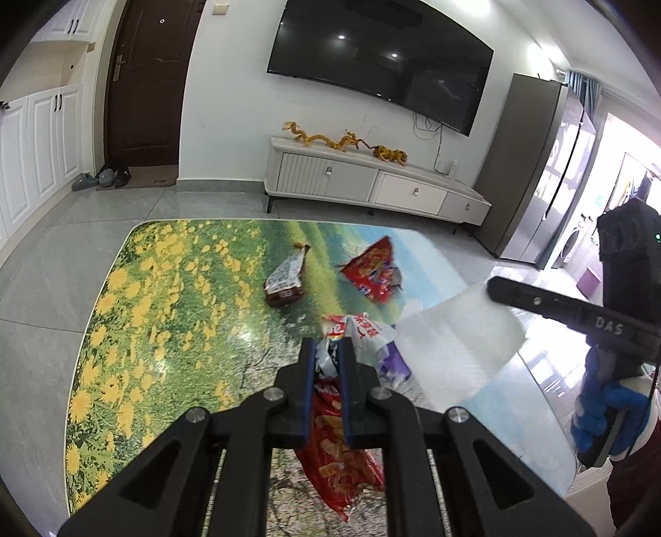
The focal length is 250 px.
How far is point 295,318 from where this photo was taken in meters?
0.28

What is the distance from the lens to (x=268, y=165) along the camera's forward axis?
53.21 inches

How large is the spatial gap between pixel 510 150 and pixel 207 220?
2.34m

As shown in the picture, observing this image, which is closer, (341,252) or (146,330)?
(146,330)

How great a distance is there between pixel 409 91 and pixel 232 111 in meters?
1.14

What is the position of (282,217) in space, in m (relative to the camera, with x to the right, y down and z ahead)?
(-0.258, -0.356, 1.431)

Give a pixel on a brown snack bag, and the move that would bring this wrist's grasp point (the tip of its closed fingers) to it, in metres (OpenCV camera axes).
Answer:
(285,281), offset (-0.044, -0.031, 0.142)

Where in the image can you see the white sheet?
[454, 343]

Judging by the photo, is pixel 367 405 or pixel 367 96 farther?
pixel 367 96

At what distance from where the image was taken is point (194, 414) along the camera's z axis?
64mm

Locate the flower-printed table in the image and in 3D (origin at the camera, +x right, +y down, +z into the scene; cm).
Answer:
(165,310), at (-17.8, 3.5, 23.8)

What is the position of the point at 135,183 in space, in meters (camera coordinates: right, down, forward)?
(-1.450, -0.723, 1.420)

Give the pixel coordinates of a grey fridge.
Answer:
(537,174)

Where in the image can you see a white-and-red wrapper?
(364,330)

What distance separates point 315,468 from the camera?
0.09m

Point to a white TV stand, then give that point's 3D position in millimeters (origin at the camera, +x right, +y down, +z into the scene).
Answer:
(372,181), at (276, -590, 1459)

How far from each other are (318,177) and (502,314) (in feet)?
4.44

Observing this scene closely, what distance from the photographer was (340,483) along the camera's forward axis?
84 mm

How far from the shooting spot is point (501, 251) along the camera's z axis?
1785 millimetres

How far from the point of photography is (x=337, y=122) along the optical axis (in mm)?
1408

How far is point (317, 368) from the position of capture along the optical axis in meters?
0.11

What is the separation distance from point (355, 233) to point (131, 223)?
4.295 ft

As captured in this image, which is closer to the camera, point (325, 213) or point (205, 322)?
point (205, 322)
